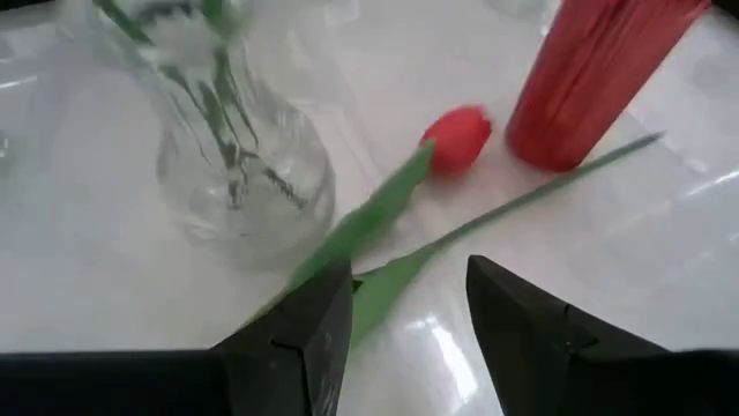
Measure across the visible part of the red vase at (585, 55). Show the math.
True span ≈ 5.3 cm
Endpoints: (552, 29), (634, 95)
Span in the image = √((634 - 552)² + (95 - 29)²) = 105 px
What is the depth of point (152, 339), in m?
0.193
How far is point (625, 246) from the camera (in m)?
0.214
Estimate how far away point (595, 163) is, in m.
0.245
